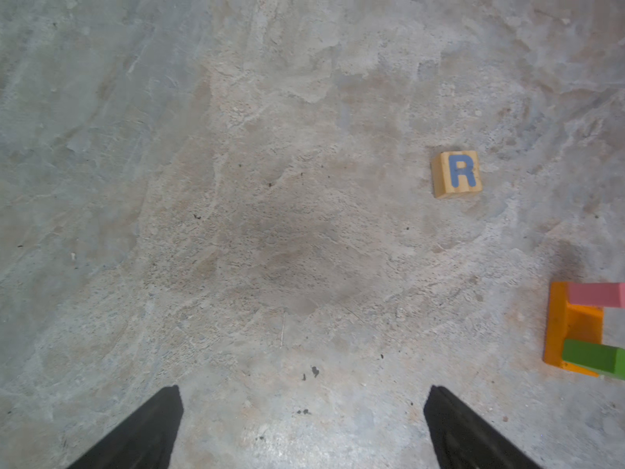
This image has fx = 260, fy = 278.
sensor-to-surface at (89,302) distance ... 17.8 cm
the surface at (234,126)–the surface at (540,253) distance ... 25.9 cm
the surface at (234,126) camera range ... 20.9 cm
